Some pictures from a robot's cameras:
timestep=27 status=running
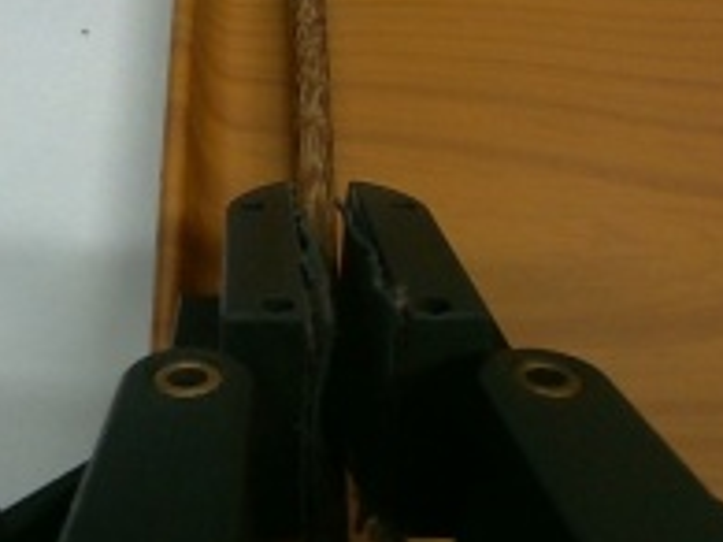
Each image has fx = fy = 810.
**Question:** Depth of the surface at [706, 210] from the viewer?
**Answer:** From the viewpoint of this photo, the surface at [706, 210] is 14.2cm away.

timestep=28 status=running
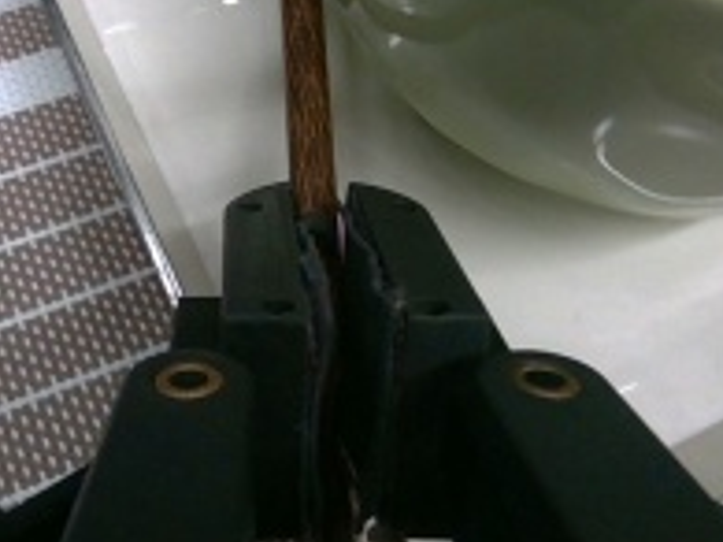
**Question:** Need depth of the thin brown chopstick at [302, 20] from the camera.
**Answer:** The thin brown chopstick at [302, 20] has a depth from the camera of 12.8cm.

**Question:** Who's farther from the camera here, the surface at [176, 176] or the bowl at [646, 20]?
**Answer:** Seen from the camera, of the surface at [176, 176] and the bowl at [646, 20] the further one is the surface at [176, 176].

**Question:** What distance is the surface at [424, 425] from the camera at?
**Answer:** In this image, the depth of the surface at [424, 425] is roughly 8.0cm.

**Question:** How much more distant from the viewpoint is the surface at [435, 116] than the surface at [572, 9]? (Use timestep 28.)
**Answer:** The camera's distance to the surface at [435, 116] is greater than its distance to the surface at [572, 9] by 3.6cm.

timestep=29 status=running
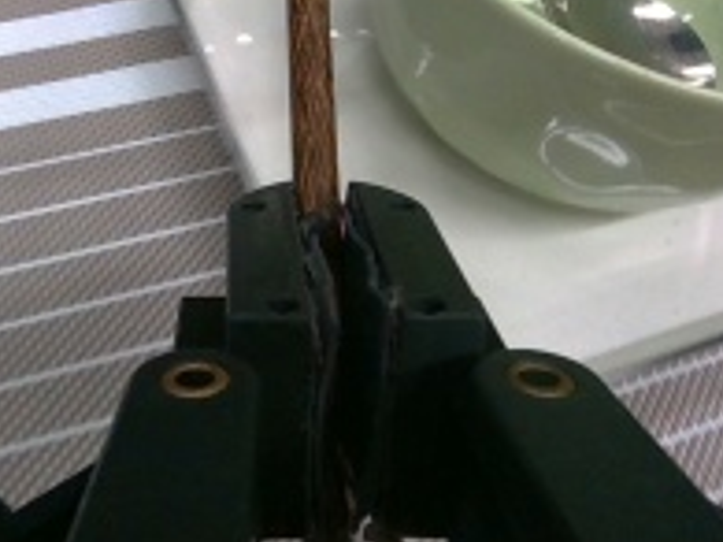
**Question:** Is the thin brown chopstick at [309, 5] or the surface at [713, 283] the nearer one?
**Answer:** Between the surface at [713, 283] and the thin brown chopstick at [309, 5], the nearer to the camera turns out to be the thin brown chopstick at [309, 5].

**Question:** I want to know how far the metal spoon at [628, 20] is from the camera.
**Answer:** The metal spoon at [628, 20] lies at roughly 20.9cm from the camera.

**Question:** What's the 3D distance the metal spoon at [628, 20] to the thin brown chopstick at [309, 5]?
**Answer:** The vector from the metal spoon at [628, 20] to the thin brown chopstick at [309, 5] has a length of 11.1cm.

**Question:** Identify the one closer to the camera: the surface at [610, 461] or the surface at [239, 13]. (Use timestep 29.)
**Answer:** Of the surface at [239, 13] and the surface at [610, 461], the one nearer the lens is the surface at [610, 461].

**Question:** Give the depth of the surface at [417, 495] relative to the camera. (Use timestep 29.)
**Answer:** Looking through the camera, the surface at [417, 495] is about 8.4cm away.

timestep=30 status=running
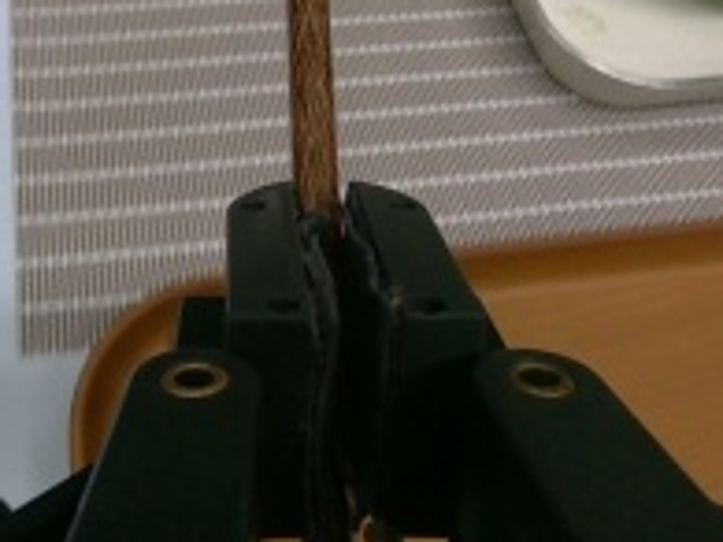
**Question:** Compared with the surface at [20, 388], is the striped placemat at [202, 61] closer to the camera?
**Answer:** Nope

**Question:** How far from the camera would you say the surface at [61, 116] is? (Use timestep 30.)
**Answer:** Relative to the camera, the surface at [61, 116] sits at a depth of 21.4cm.

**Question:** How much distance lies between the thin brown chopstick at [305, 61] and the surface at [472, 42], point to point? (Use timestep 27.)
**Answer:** The distance separating the thin brown chopstick at [305, 61] and the surface at [472, 42] is roughly 3.4cm.

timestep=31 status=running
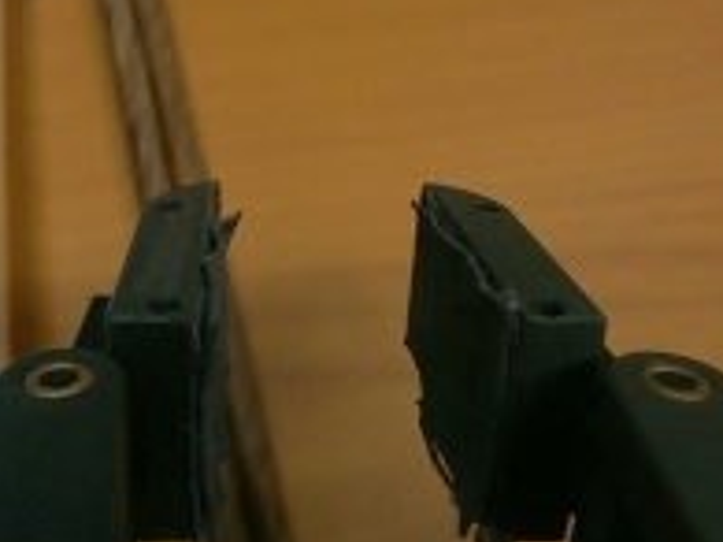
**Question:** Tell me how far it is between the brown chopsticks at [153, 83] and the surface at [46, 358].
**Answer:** The distance of the brown chopsticks at [153, 83] from the surface at [46, 358] is about 10.9cm.

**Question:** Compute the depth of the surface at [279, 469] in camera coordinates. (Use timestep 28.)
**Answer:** The distance between the lens and the surface at [279, 469] is 7.9cm.

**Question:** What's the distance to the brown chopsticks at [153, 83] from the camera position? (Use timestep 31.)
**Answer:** From where the picture was taken, the brown chopsticks at [153, 83] are about 16.9cm away.

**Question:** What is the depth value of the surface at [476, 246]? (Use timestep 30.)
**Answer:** Relative to the camera, the surface at [476, 246] sits at a depth of 20.4cm.

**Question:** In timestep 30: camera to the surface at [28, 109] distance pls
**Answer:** The surface at [28, 109] has a depth from the camera of 21.3cm.

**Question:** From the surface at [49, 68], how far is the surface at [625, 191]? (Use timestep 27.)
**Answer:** A string stretched from the surface at [49, 68] to the surface at [625, 191] would measure 9.9cm.

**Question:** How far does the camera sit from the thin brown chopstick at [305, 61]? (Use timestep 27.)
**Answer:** The thin brown chopstick at [305, 61] appears at a camera distance of 13.4cm.

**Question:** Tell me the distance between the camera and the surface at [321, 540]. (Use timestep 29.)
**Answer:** The depth of the surface at [321, 540] is 8.9cm.

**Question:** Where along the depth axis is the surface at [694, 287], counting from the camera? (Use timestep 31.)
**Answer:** The distance from the camera to the surface at [694, 287] is 17.3cm.

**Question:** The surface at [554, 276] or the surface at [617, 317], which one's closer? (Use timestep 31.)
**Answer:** Comparing how far the surface at [617, 317] and the surface at [554, 276] are from the camera, the nearer is the surface at [554, 276].

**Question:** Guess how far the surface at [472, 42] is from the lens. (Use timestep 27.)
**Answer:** The range from the camera to the surface at [472, 42] is 14.9cm.

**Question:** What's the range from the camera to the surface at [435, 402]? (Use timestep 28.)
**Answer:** The camera's distance to the surface at [435, 402] comes out to 7.9cm.

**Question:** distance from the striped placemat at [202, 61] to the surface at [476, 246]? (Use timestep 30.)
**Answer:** The straight-line distance between the striped placemat at [202, 61] and the surface at [476, 246] is 9.8cm.

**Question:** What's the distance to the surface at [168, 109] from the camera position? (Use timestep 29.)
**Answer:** The depth of the surface at [168, 109] is 19.1cm.

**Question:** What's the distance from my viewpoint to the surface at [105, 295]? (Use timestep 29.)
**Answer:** The range from the camera to the surface at [105, 295] is 16.6cm.

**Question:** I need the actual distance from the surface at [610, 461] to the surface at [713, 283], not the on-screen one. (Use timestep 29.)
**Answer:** The surface at [713, 283] lies at a distance from the surface at [610, 461] of about 14.8cm.

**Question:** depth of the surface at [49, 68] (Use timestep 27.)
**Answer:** From where the picture was taken, the surface at [49, 68] is about 13.1cm away.

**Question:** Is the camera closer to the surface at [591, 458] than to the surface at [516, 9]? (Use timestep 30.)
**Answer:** Yep

